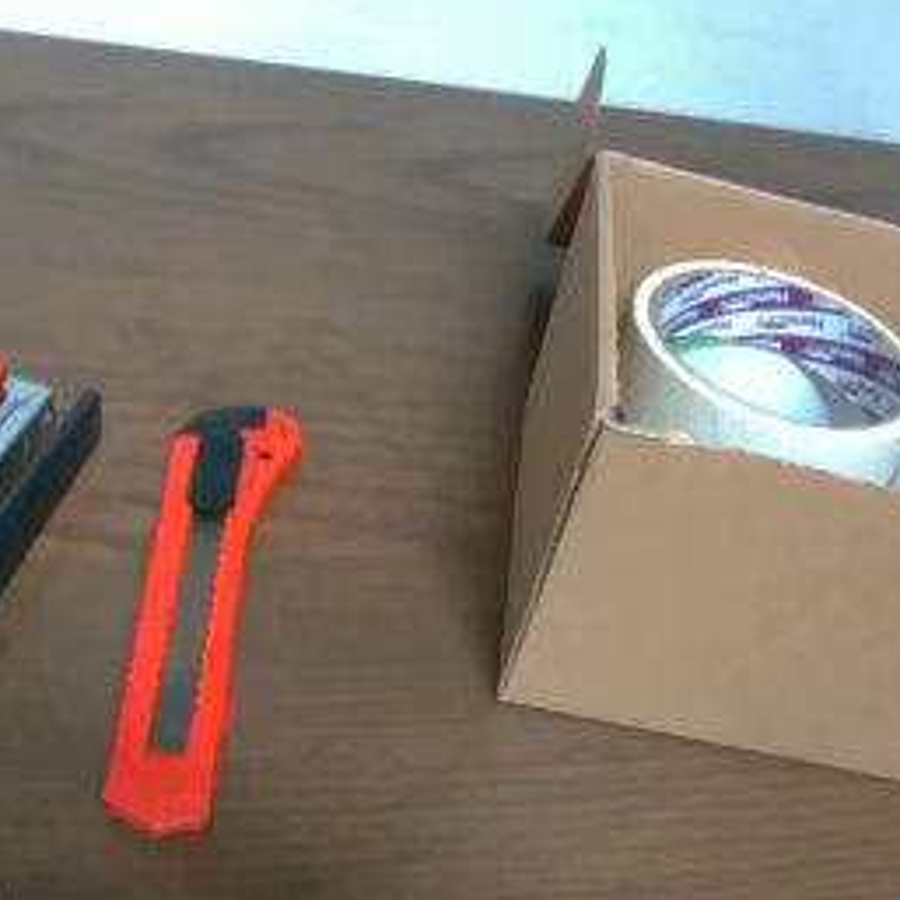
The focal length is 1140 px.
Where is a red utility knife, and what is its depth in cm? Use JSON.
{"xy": [236, 446], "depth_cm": 34.1}
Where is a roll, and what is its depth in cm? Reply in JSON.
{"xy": [765, 369], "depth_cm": 32.2}
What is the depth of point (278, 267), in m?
0.436
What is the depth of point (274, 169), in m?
0.494
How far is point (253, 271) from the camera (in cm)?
43.1
